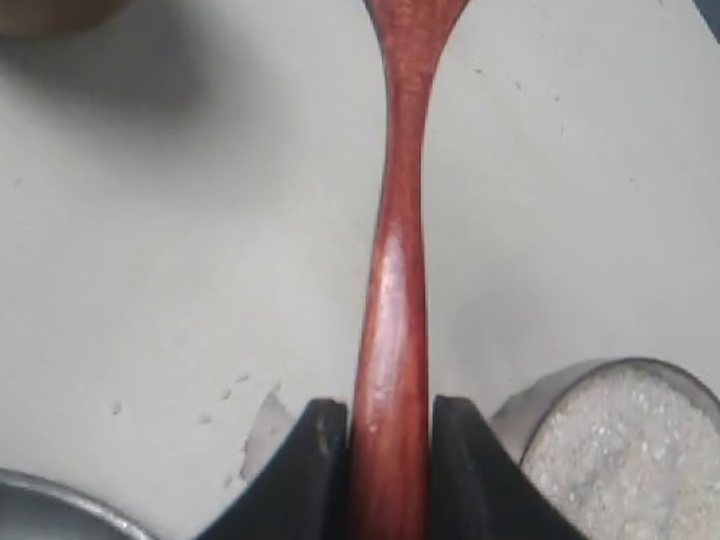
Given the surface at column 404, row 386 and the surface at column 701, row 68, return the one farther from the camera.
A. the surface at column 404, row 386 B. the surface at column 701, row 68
B. the surface at column 701, row 68
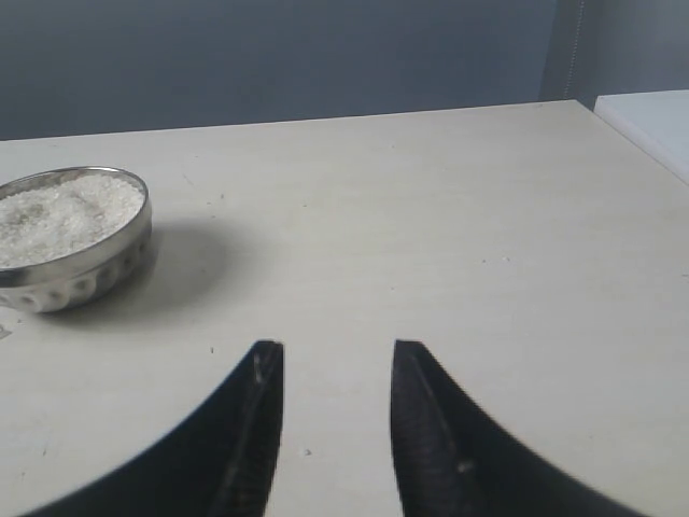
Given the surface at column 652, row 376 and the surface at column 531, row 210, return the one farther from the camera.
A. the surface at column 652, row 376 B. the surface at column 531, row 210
B. the surface at column 531, row 210
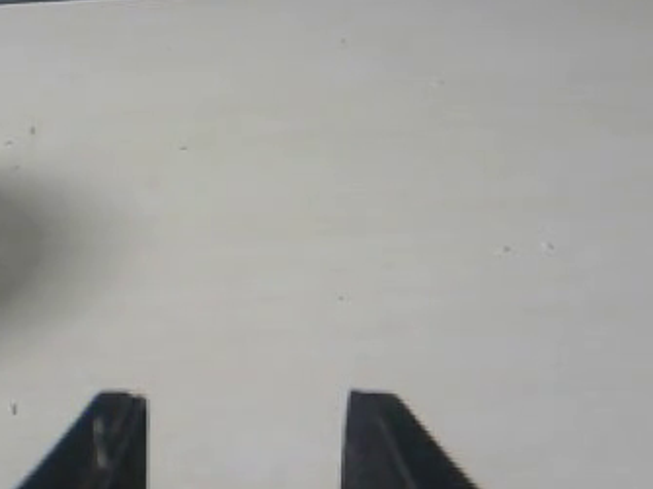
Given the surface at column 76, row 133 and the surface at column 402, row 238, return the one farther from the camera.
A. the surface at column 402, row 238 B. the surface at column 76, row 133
B. the surface at column 76, row 133
